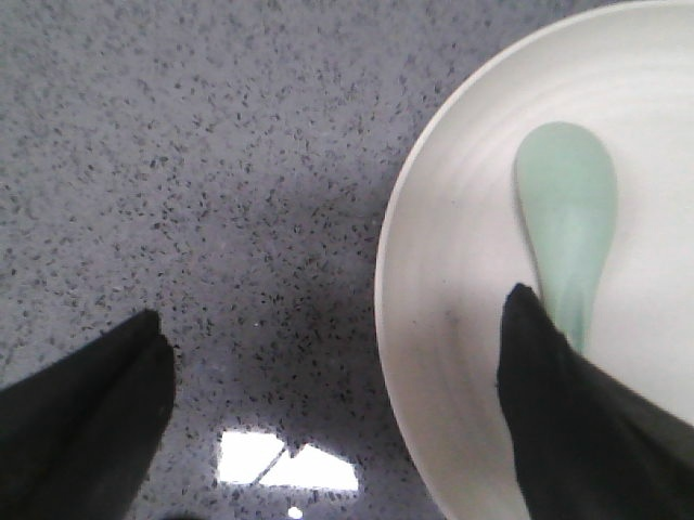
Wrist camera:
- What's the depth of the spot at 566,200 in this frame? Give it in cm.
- 19.8 centimetres from the camera.
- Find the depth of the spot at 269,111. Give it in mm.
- 233 millimetres from the camera.
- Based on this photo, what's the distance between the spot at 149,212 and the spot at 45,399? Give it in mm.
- I'd say 164 millimetres.
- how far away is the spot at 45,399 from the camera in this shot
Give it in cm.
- About 7.1 centimetres from the camera.
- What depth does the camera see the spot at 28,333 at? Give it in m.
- 0.218 metres.
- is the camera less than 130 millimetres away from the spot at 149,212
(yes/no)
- no
